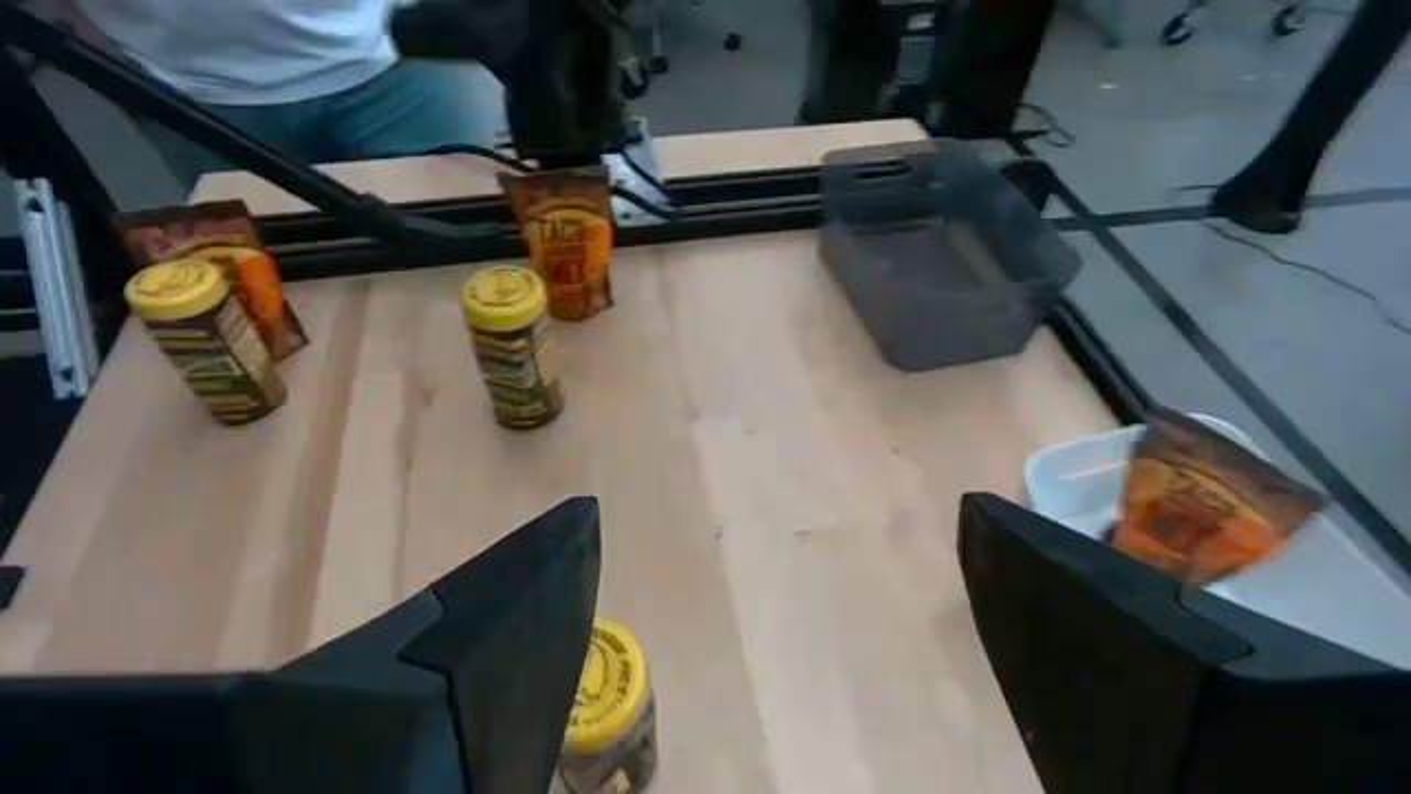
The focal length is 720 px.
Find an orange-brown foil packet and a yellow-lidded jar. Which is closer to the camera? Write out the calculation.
Orange-brown foil packet: at (208, 230), depth ~ 46.4 cm
Yellow-lidded jar: at (179, 296), depth ~ 41.3 cm
Depths: 41.3 < 46.4
Closer to the camera: yellow-lidded jar
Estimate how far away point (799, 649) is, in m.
0.391
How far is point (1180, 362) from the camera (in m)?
1.775
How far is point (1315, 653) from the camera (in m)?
0.061
